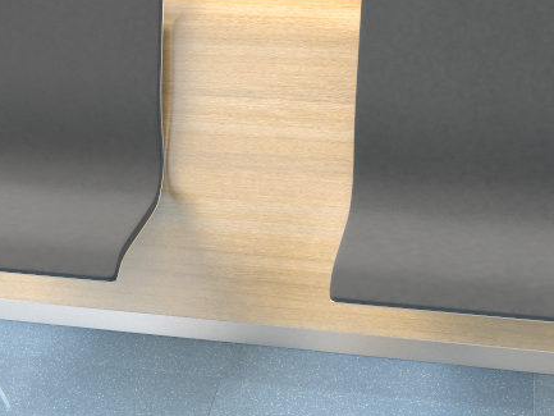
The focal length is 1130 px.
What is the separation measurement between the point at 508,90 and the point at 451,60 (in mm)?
143

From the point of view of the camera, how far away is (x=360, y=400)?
2.68m

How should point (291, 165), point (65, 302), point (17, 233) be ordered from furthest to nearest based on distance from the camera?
1. point (65, 302)
2. point (291, 165)
3. point (17, 233)

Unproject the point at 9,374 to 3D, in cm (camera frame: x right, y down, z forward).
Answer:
(-67, 41, 279)

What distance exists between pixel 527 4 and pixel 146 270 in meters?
1.13

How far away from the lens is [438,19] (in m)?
2.57

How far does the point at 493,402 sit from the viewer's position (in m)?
2.67

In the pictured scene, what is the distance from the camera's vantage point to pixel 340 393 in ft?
8.88

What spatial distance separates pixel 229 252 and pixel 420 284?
62 cm

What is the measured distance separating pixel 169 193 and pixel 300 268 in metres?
0.37

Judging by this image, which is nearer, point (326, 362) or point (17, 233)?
point (17, 233)

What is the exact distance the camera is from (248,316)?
2.86m

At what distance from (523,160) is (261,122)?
622 mm

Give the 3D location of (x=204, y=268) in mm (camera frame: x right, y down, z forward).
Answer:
(-184, 152, 2855)

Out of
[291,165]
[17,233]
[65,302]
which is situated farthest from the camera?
[65,302]

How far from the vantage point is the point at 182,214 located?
9.31 feet

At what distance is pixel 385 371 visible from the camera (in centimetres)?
277

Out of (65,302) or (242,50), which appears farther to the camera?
(65,302)

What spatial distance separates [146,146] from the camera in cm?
277

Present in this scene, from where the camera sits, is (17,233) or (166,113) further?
(166,113)

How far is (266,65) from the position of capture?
272 centimetres

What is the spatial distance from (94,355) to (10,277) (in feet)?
1.07

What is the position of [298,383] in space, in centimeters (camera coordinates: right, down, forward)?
(5, 42, 274)
